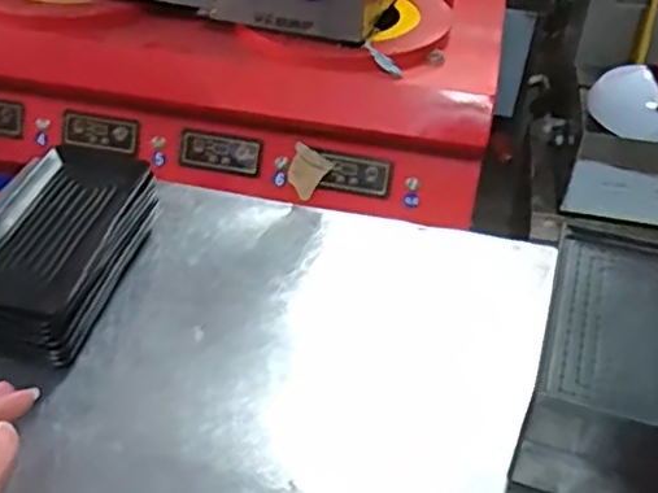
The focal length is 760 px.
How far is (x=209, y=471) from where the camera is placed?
51.5 cm

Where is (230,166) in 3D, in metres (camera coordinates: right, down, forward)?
(-0.153, -0.124, 1.179)

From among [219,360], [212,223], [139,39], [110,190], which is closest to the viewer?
[219,360]

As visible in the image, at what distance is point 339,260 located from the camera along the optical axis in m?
0.717

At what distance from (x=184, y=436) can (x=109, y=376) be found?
0.292 feet

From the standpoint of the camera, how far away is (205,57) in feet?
3.796

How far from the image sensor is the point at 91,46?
1194 mm

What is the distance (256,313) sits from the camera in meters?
0.643

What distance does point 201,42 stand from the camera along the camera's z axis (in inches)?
45.14

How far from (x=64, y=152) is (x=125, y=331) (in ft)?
0.644

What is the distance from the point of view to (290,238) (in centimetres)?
72.6

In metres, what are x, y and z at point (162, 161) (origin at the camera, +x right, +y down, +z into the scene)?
(-0.260, -0.133, 1.183)

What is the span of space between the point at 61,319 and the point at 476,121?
690mm

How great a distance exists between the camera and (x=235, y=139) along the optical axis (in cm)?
117.4

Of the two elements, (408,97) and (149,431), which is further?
(408,97)

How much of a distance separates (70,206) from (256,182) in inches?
21.33

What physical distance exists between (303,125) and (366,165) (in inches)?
4.44

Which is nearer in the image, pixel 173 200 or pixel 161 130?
pixel 173 200

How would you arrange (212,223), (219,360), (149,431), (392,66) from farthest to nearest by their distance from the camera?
(392,66), (212,223), (219,360), (149,431)

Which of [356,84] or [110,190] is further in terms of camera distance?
[356,84]

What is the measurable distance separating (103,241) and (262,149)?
22.99 inches

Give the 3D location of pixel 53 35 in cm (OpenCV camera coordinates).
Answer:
(-43.8, -33.6, 119.3)

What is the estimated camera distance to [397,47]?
110.7 centimetres
